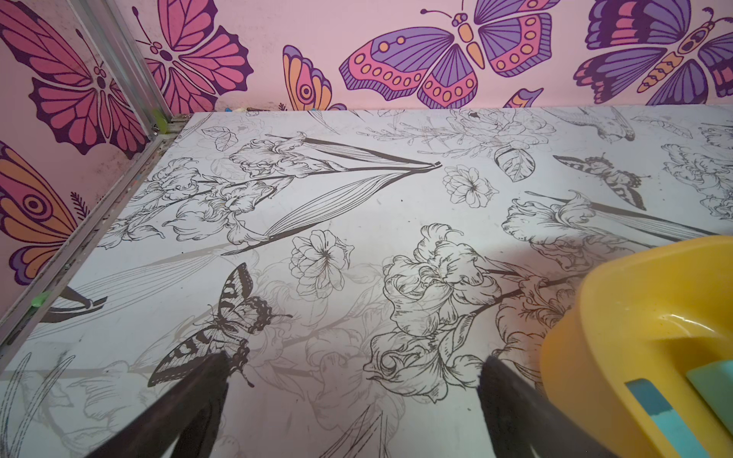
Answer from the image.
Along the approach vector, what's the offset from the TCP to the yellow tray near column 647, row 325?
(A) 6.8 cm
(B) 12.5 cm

A

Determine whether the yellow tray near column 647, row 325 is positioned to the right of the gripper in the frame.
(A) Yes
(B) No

A

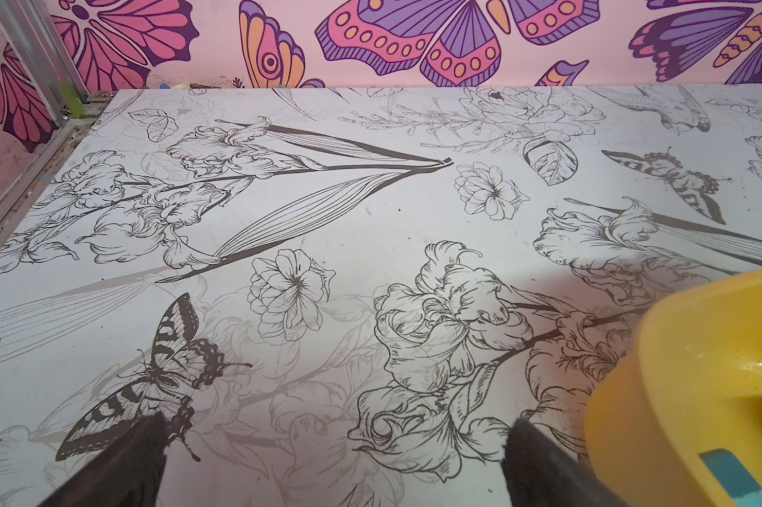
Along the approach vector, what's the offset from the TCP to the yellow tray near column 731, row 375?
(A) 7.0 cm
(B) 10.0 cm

A

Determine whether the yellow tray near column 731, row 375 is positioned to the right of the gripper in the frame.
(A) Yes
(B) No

A

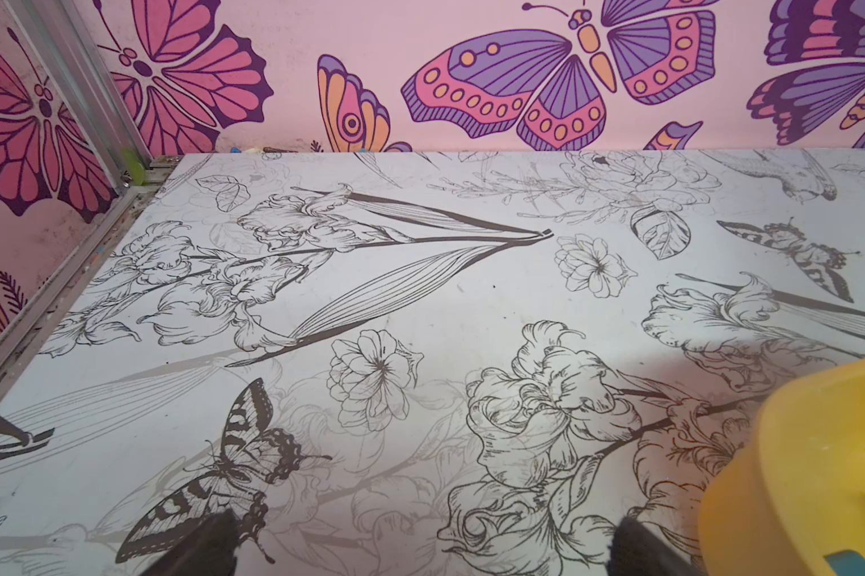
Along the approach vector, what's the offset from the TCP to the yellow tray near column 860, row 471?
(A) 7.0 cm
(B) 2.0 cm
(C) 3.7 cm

A

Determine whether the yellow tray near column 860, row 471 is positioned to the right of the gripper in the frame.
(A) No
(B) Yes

B

